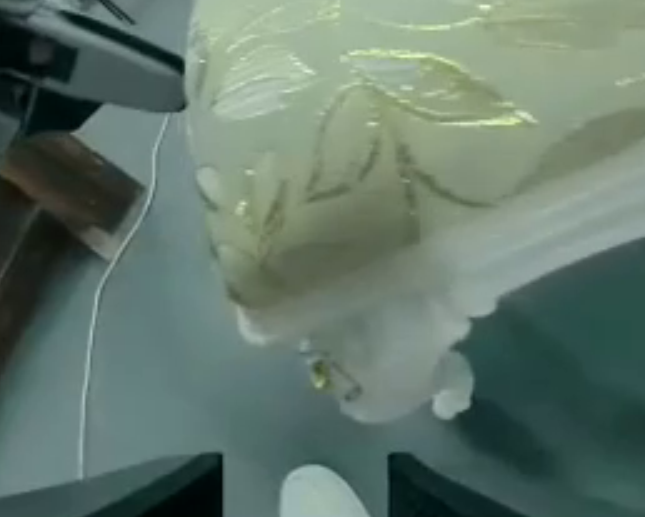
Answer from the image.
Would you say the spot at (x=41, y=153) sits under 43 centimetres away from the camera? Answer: no
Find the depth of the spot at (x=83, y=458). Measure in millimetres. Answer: In this image, the depth of the spot at (x=83, y=458) is roughly 645 millimetres.
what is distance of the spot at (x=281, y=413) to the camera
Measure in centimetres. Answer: The depth of the spot at (x=281, y=413) is 51.7 centimetres.
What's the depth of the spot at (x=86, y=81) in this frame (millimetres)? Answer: The camera sees the spot at (x=86, y=81) at a depth of 169 millimetres.
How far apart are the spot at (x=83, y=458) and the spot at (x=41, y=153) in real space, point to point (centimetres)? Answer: The spot at (x=83, y=458) and the spot at (x=41, y=153) sit about 67.4 centimetres from each other.
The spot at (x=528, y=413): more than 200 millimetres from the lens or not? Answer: yes
